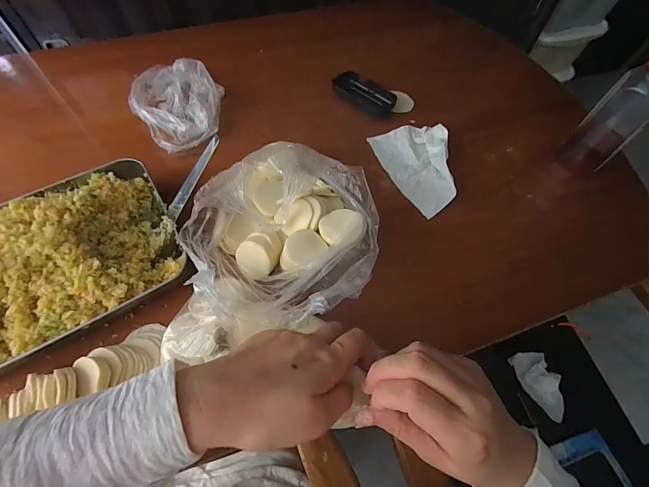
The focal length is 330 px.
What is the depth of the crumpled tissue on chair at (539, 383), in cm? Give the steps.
Endpoints: (511, 356), (562, 421)
Real span ≈ 16.3 cm
Span in the image = √((562 − 511)² + (421 − 356)²) = 83 px
Distance = focal length × real span / span in the image = 330 × 16.3 / 83 = 64.8 cm
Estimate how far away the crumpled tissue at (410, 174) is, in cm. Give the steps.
Endpoints: (395, 129), (444, 208)
Real span ≈ 13.3 cm
Span in the image = √((444 − 395)² + (208 − 129)²) = 93 px
Distance = focal length × real span / span in the image = 330 × 13.3 / 93 = 47.2 cm
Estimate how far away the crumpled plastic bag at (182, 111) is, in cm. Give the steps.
Endpoints: (150, 67), (205, 141)
Real span ≈ 13.9 cm
Span in the image = √((205 − 150)² + (141 − 67)²) = 92 px
Distance = focal length × real span / span in the image = 330 × 13.9 / 92 = 49.9 cm
